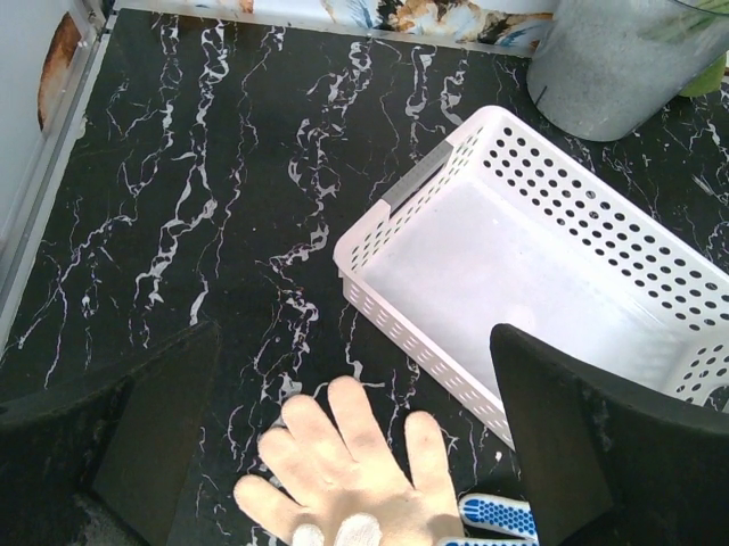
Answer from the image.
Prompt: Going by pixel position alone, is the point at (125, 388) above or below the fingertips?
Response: Below

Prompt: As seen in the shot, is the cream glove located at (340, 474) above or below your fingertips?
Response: Below

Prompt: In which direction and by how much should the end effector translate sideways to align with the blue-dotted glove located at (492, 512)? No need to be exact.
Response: 4 in right

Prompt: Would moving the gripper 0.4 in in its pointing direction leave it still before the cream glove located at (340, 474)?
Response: Yes

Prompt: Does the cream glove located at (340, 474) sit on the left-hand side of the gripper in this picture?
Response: Yes

